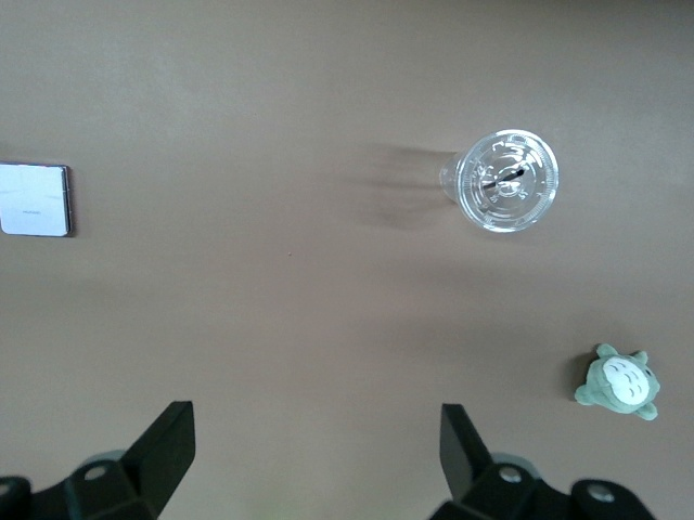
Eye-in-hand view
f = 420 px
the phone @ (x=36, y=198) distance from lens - 49.8 cm.
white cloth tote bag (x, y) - No white cloth tote bag visible.
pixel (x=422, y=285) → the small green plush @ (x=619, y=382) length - 28.9 cm.
